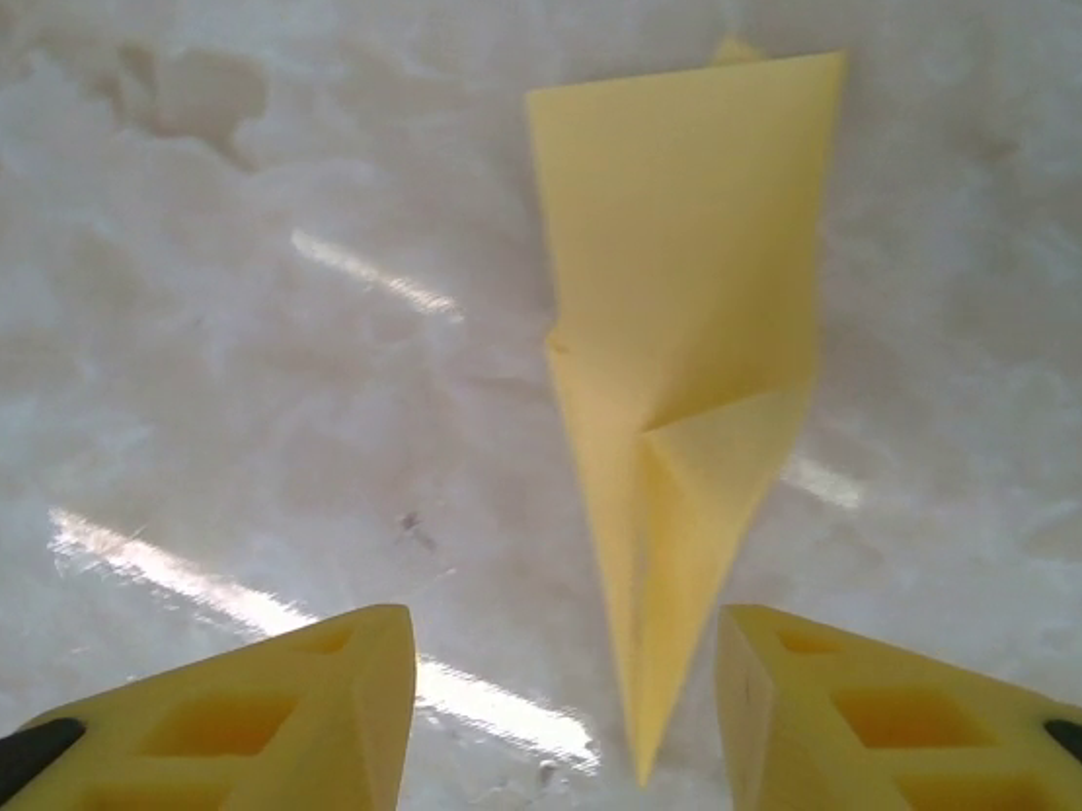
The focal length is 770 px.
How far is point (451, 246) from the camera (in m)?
0.20
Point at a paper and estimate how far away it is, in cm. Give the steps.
Position in the image: (681, 178)
Edge pixels: (625, 724), (687, 72)
Size in pixels = √((687 − 625)² + (724 − 72)²) = 655 px
Physical size ≈ 18.3 cm
Distance = focal length × physical size / size in pixels = 770 × 18.3 / 655 = 21.5 cm
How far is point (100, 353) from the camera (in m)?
0.20
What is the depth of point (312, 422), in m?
0.20
